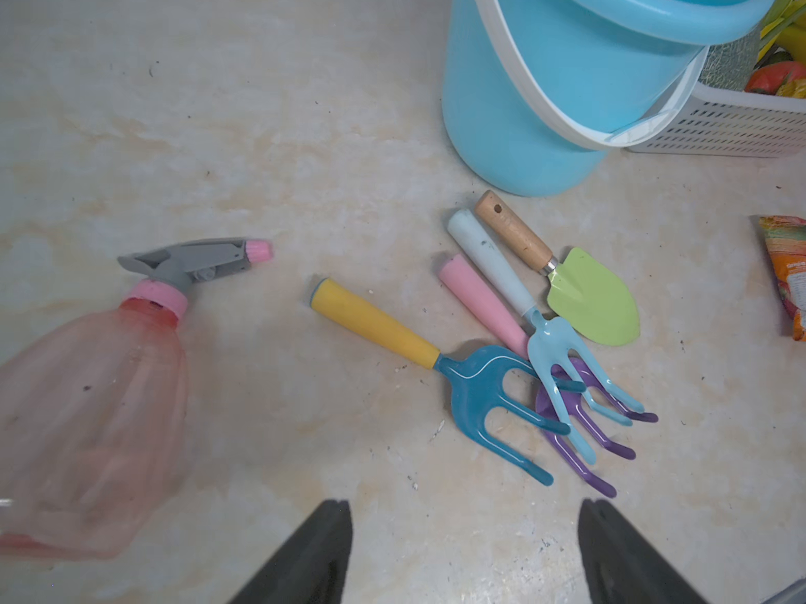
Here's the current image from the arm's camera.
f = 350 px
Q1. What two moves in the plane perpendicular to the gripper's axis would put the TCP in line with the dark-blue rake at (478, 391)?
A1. 1.7 centimeters right and 7.9 centimeters down

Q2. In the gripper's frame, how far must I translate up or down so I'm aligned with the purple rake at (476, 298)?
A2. 2.9 centimeters down

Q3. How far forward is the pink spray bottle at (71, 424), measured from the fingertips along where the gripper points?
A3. roughly 5.5 centimeters

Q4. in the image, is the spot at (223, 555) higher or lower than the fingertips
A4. lower

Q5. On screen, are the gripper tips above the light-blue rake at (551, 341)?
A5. no

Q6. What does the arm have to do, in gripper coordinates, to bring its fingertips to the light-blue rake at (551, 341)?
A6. 8.0 centimeters right, 6.2 centimeters down and 18.4 centimeters forward

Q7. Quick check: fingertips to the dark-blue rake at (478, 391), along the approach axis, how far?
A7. roughly 14.4 centimeters

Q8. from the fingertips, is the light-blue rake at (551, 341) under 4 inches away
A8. no

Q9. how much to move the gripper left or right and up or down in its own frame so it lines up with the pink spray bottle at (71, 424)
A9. 17.2 centimeters left and 2.3 centimeters down

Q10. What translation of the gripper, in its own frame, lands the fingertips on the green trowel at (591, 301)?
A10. 12.6 centimeters right, 4.7 centimeters down and 22.7 centimeters forward

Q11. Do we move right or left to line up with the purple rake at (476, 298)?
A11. right

